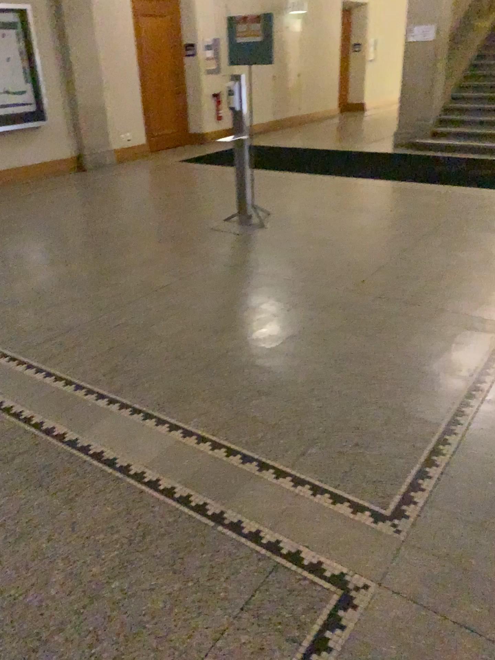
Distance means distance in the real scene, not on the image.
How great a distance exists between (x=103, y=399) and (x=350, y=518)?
1.33m

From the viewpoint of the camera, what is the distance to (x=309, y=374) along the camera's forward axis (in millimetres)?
2816

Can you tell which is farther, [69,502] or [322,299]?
[322,299]

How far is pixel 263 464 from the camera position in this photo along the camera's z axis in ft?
7.21

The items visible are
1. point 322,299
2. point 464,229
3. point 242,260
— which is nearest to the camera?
point 322,299

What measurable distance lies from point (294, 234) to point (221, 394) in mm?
2633

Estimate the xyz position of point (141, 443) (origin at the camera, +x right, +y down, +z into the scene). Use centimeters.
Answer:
(-45, 52, 234)

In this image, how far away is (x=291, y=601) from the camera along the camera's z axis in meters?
1.64

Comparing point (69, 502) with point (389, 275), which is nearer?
point (69, 502)

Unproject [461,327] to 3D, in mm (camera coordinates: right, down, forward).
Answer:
(1268, 27, 3221)

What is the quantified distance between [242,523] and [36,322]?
2.20 meters

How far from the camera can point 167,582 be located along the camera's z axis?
1701 mm

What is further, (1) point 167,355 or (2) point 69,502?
(1) point 167,355

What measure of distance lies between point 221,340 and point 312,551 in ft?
5.19

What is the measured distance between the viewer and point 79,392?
273cm

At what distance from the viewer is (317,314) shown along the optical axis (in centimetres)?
346

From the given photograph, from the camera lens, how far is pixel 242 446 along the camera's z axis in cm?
231

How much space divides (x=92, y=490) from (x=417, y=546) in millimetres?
1189

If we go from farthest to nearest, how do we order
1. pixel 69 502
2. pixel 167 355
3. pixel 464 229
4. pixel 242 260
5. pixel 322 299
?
pixel 464 229, pixel 242 260, pixel 322 299, pixel 167 355, pixel 69 502

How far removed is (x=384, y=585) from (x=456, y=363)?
1.48 meters

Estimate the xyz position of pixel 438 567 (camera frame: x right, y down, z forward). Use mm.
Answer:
(602, 767, 1715)

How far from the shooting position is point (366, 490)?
2039mm

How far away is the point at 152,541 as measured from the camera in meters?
1.85
